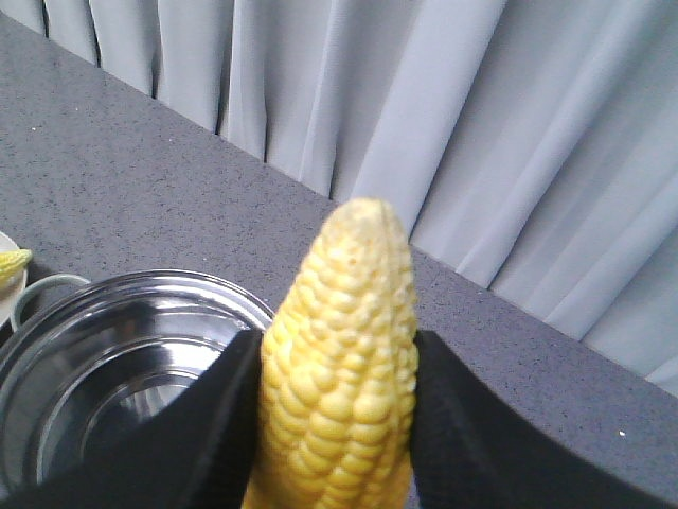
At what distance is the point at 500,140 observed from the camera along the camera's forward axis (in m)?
0.58

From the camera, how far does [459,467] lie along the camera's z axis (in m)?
0.08

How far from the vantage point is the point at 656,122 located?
1.587 feet

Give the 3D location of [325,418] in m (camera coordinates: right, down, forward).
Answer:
(-0.003, 0.033, 0.098)

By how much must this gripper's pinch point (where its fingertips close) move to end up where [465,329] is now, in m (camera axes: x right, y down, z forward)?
(0.150, 0.077, 0.520)

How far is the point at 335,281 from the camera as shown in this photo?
10.1 cm

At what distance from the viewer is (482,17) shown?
1.627ft

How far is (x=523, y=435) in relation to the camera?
0.08 m

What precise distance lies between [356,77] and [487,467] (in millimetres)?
611

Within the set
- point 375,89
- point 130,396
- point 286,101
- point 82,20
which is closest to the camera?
point 130,396

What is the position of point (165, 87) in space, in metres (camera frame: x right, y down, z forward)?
(-0.271, -0.236, 0.814)

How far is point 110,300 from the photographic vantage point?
454mm

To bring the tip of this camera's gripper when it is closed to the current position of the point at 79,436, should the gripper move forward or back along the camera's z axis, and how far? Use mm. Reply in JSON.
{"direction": "forward", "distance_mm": 323}

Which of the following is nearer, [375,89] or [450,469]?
[450,469]

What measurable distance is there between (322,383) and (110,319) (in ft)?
1.37

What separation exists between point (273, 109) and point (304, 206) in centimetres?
14.3

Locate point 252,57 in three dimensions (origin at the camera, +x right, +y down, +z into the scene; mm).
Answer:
(-114, -233, 674)

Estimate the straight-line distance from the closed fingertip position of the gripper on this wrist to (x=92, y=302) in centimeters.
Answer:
38.7

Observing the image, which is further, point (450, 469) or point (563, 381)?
point (563, 381)

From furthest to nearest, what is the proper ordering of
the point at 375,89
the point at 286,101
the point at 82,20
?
1. the point at 82,20
2. the point at 286,101
3. the point at 375,89

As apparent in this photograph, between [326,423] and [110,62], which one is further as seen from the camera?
[110,62]

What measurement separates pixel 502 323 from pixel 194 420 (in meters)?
0.62

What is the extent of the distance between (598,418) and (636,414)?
5.0 centimetres

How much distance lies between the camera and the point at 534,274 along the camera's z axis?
0.64 metres

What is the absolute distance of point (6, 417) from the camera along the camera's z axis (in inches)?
15.10

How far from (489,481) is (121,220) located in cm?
66.8

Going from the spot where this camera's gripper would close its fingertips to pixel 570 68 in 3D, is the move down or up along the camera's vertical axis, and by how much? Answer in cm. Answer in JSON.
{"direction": "up", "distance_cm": 19.1}
